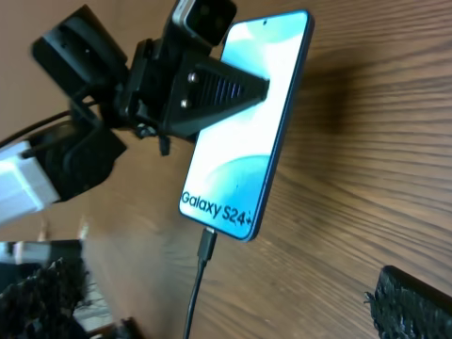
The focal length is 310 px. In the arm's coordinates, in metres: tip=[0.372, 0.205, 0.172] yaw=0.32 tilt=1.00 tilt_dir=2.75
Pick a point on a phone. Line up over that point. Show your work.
Phone: at (235, 155)
Spot straight below the gripper: (428, 245)
Offset right in the image ≈ -0.081 m
Offset up in the image ≈ 0.061 m
Image right, in the arm's axes = (cos(yaw), sin(yaw)) = (cos(0.32), sin(0.32)) = (0.949, 0.315)
Image up, in the arm's axes = (-sin(yaw), cos(yaw)) = (-0.315, 0.949)
Move = offset right * image right + offset up * image up = -0.081 * (0.949, 0.315) + 0.061 * (-0.315, 0.949) = (-0.096, 0.032) m
Goal = tip + move = (0.372, 0.205) + (-0.096, 0.032) = (0.276, 0.237) m
Distance to move = sqrt((-0.096)^2 + 0.032^2) = 0.101 m
Already lined up (within 0.02 m)? 0.101 >= 0.02, so no
